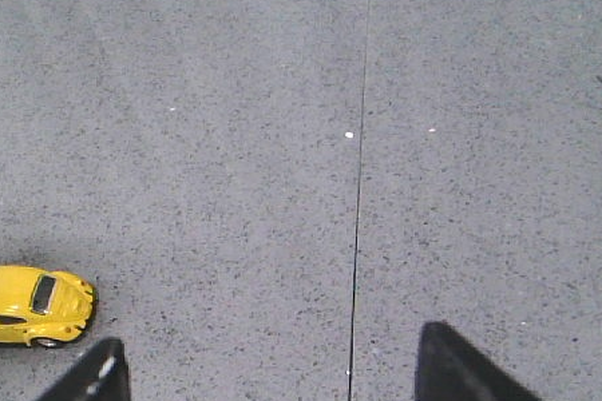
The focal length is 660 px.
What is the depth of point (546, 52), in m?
0.494
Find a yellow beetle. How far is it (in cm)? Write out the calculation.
Position in the image: (27, 305)
Edges: (9, 266), (10, 342)
Size in the image = √((10 - 9)² + (342 - 266)²) = 76 px
True size ≈ 4.7 cm
Depth = focal length × true size / size in the image = 660 × 4.7 / 76 = 40.8 cm
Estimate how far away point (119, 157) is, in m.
0.508
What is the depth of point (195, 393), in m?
0.378
